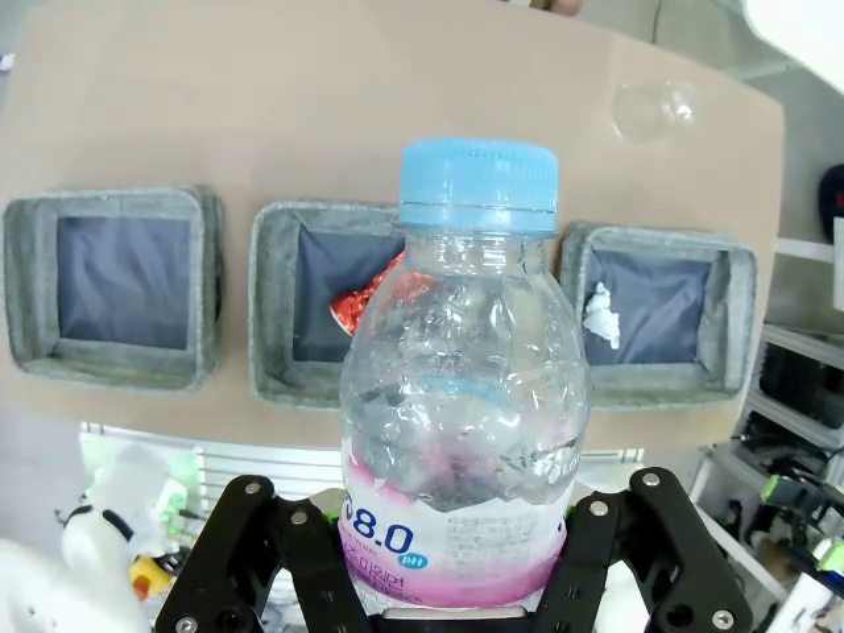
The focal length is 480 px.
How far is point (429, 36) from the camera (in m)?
0.504
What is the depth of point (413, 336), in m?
0.093
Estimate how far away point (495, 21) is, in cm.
50.8
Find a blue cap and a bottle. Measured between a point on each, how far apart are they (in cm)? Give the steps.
Blue cap: at (462, 183), depth ≈ 8.8 cm
Bottle: at (464, 376), depth ≈ 8.9 cm
Offset in the image plane ≈ 3.6 cm
Depth offset = 8.9 - 8.8 = 0.1 cm
Total distance = sqrt(offset in the image plane^2 + depth offset^2) = sqrt(3.6^2 + 0.1^2) = 3.6 cm
